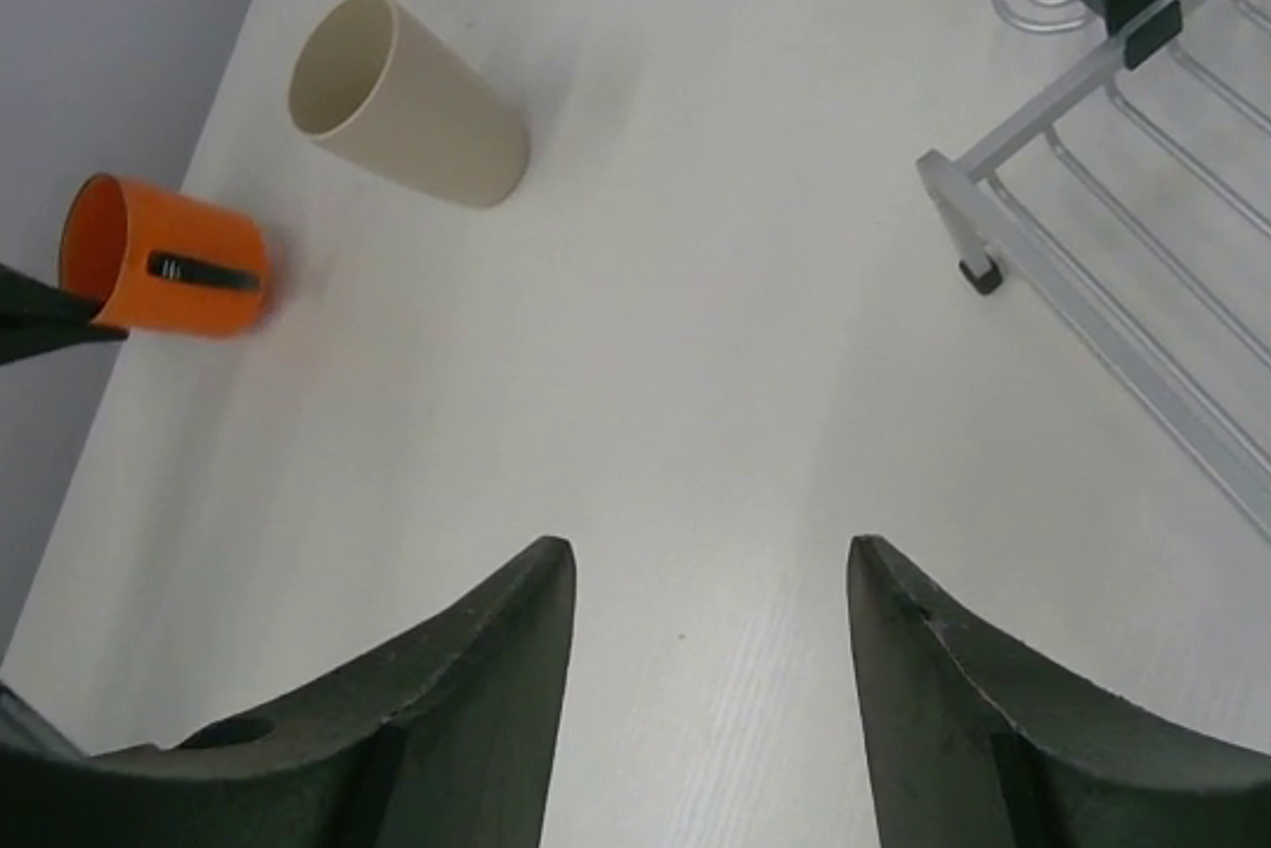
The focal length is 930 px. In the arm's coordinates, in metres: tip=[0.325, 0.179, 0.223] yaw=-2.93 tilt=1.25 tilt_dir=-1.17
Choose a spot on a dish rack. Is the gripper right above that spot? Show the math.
Dish rack: pixel (1243, 197)
Spot straight below the gripper: (1015, 656)
Offset right in the picture: about 0.095 m
Offset up in the picture: about 0.151 m
Picture right, in the arm's axes = (cos(yaw), sin(yaw)) = (cos(-2.93), sin(-2.93)) = (-0.978, -0.210)
Picture up, in the arm's axes = (-sin(yaw), cos(yaw)) = (0.210, -0.978)
Move = offset right * picture right + offset up * picture up = 0.095 * (-0.978, -0.210) + 0.151 * (0.210, -0.978) = (-0.061, -0.168) m
Target = tip + move = (0.325, 0.179) + (-0.061, -0.168) = (0.264, 0.011) m
Length of the move = sqrt((-0.061)^2 + (-0.168)^2) = 0.179 m
Lined up (within 0.02 m)? 0.179 >= 0.02, so no
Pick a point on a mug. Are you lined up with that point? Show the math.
Mug: pixel (383, 95)
Spot straight below the gripper: (1015, 656)
Offset right in the picture: about -0.233 m
Offset up in the picture: about 0.249 m
Picture right, in the arm's axes = (cos(yaw), sin(yaw)) = (cos(-2.93), sin(-2.93)) = (-0.978, -0.210)
Picture up, in the arm's axes = (-sin(yaw), cos(yaw)) = (0.210, -0.978)
Move = offset right * picture right + offset up * picture up = -0.233 * (-0.978, -0.210) + 0.249 * (0.210, -0.978) = (0.280, -0.195) m
Target = tip + move = (0.325, 0.179) + (0.280, -0.195) = (0.605, -0.016) m
Length of the move = sqrt(0.280^2 + (-0.195)^2) = 0.341 m
Lined up (within 0.02 m)? 0.341 >= 0.02, so no
